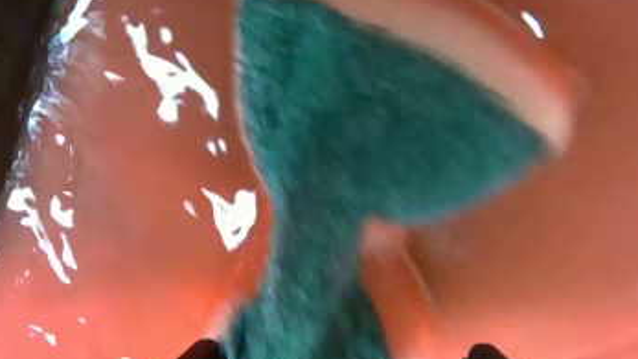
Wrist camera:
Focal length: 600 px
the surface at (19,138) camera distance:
13.3 cm
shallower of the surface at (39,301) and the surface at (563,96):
the surface at (563,96)
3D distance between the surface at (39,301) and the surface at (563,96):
14.0 cm
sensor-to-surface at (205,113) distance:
12.2 cm
